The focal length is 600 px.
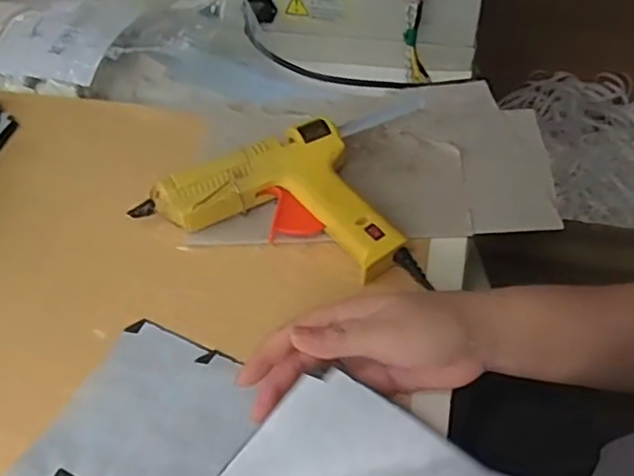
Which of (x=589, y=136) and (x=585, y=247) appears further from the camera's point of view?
(x=589, y=136)

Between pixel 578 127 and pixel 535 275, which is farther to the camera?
pixel 578 127

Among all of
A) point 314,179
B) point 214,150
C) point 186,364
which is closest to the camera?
point 186,364

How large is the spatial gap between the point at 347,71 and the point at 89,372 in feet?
1.622

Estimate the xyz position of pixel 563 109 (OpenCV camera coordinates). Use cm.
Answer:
(55.8, -29.2, 134.6)

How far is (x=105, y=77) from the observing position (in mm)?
681

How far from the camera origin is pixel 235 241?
19.27 inches

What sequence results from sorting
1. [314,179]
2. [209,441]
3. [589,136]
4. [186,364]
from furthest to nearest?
[589,136]
[314,179]
[186,364]
[209,441]

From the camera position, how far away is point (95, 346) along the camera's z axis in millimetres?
440

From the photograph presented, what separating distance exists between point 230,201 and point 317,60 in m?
0.347

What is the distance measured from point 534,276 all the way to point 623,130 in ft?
2.787

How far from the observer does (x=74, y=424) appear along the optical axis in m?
0.402

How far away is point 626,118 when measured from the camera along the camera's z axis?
133.7 cm

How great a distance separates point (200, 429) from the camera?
15.42 inches

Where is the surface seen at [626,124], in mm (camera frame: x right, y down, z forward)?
(698, -256, 1336)

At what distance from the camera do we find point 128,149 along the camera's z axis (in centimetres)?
56.7

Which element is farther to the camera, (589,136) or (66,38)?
(589,136)

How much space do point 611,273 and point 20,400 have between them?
0.576m

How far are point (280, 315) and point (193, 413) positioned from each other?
3.83 inches

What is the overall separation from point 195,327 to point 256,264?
0.229ft

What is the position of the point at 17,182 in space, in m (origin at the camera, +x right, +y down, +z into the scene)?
(-0.275, -0.051, 0.560)

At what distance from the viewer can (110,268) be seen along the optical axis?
19.35 inches

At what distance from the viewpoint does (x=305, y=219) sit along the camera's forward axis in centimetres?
47.8
